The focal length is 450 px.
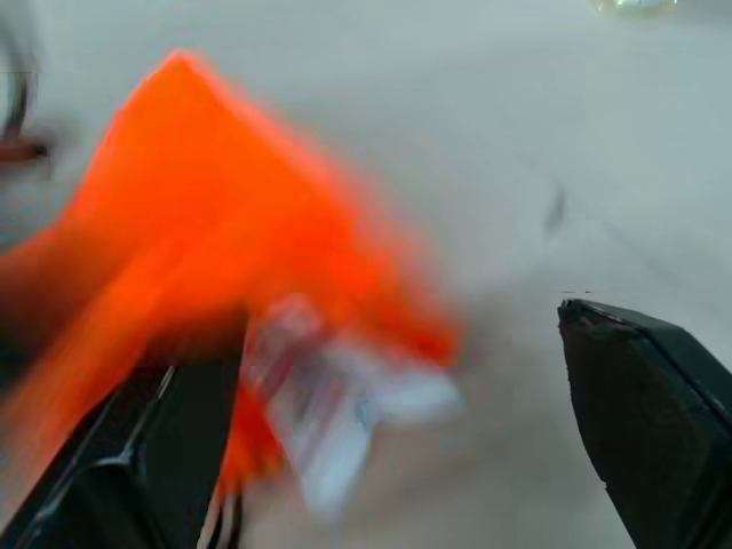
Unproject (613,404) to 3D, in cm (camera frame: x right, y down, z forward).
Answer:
(4.4, 2.2, 7.7)

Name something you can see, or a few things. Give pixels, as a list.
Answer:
- white tube (333, 400)

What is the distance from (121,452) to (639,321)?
8.3 cm

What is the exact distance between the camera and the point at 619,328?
77 millimetres

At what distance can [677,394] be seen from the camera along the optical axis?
0.063 meters

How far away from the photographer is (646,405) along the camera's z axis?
69 mm

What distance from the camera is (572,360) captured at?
0.092 meters

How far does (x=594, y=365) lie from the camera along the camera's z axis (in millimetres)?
84

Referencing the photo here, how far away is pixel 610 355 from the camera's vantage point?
79 millimetres

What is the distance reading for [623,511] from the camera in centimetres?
7.4

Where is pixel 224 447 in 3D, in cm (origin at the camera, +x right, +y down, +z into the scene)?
(-2.5, 3.2, 8.4)

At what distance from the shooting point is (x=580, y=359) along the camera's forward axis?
0.089 m
